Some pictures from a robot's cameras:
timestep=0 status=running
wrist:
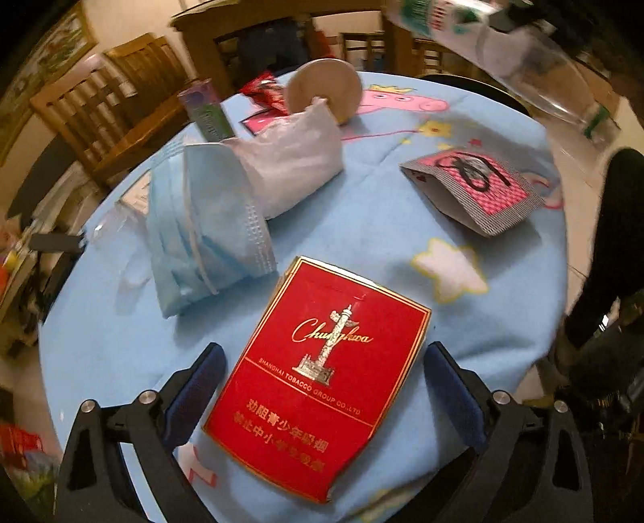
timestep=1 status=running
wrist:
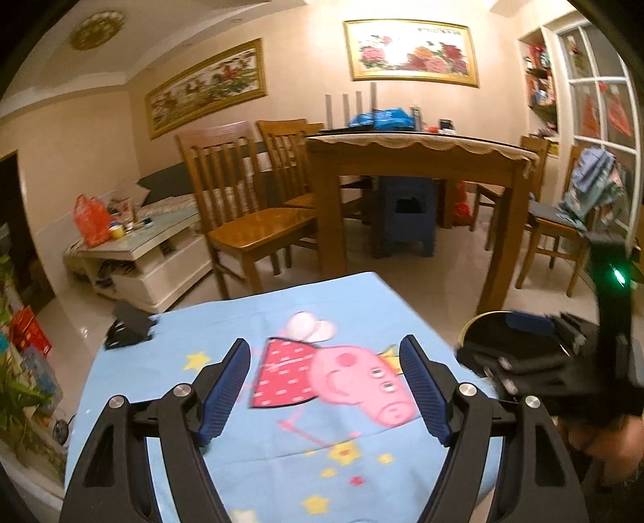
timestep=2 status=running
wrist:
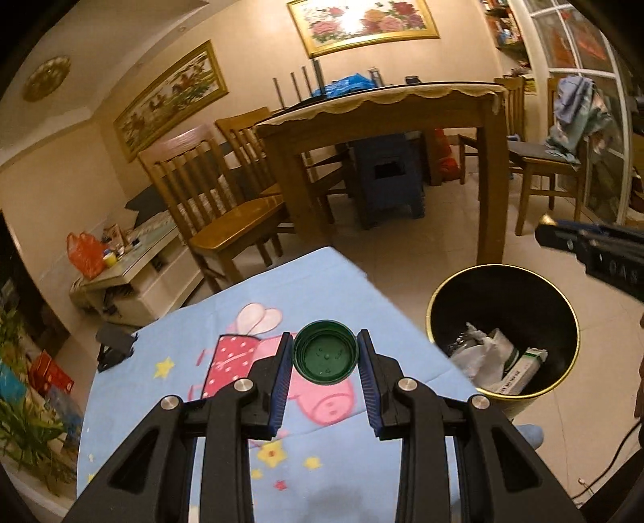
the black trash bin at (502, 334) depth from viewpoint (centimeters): 38.8
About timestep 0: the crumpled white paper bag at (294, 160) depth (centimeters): 13.6
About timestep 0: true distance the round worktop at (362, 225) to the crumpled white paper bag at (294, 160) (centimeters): 5.6
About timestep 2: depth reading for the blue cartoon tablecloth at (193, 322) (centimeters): 41.8
